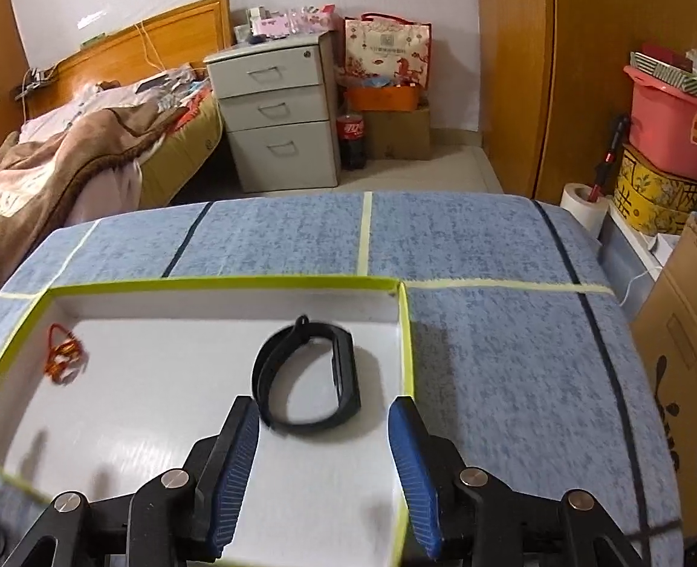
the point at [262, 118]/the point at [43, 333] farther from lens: point at [262, 118]
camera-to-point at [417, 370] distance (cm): 19.2
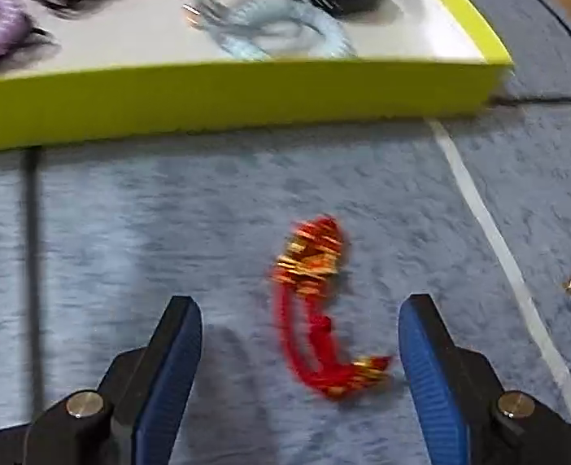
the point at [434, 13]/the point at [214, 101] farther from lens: point at [434, 13]
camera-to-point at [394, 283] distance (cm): 15.2
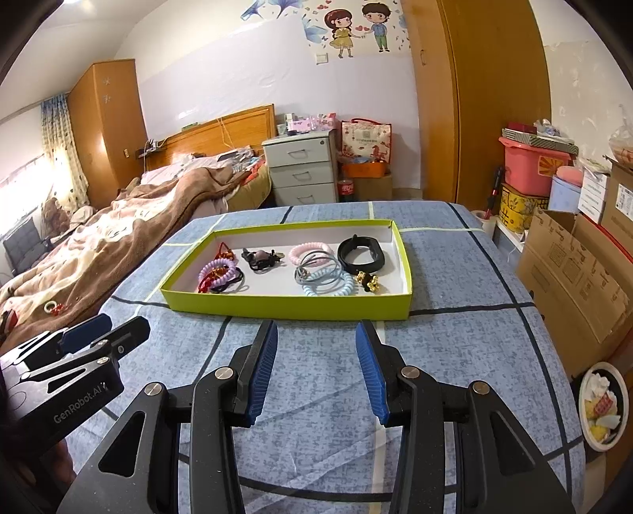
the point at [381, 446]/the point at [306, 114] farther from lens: point at [306, 114]
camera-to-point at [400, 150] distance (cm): 155.9
